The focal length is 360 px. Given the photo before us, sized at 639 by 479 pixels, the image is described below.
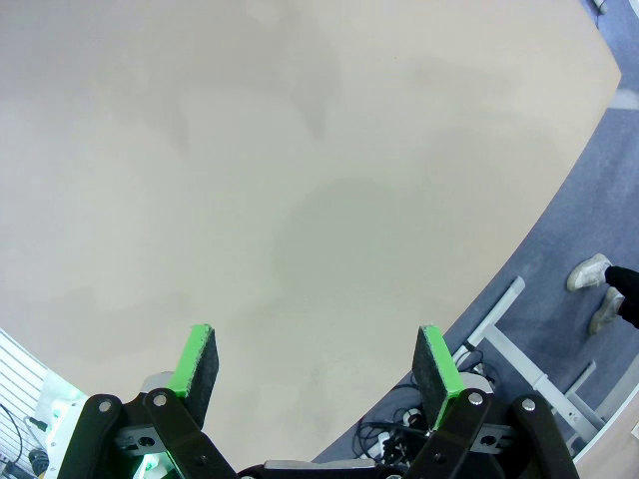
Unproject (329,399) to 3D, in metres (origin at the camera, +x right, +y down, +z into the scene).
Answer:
(0.009, 0.144, 0.319)

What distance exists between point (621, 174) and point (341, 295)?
1.777 metres

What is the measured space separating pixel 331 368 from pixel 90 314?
0.711ft

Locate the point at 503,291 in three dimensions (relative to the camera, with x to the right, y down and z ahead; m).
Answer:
(0.752, 0.185, 1.351)

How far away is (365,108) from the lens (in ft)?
0.809

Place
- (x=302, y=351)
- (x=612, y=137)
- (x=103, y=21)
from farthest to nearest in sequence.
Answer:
(x=612, y=137)
(x=302, y=351)
(x=103, y=21)

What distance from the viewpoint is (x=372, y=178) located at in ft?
0.863

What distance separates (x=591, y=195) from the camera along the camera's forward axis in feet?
4.198

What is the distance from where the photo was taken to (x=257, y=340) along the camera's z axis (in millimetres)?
289

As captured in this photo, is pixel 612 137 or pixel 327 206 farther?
pixel 612 137

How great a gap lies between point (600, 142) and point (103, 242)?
177.3 cm

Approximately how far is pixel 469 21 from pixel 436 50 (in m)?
0.044

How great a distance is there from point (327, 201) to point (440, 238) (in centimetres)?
9.9

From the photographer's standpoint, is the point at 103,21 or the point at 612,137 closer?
the point at 103,21

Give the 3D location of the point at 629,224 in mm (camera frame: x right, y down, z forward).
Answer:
(1580, -117, 1368)

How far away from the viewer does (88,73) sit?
0.206 metres

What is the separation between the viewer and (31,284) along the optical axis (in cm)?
24.4

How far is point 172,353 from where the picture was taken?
0.281 m

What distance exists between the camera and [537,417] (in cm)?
7.6

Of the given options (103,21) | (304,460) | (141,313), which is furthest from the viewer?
(304,460)

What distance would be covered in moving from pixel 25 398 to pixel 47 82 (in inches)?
19.91

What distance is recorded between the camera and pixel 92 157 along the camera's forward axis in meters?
0.225

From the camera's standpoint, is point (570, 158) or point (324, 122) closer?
point (324, 122)
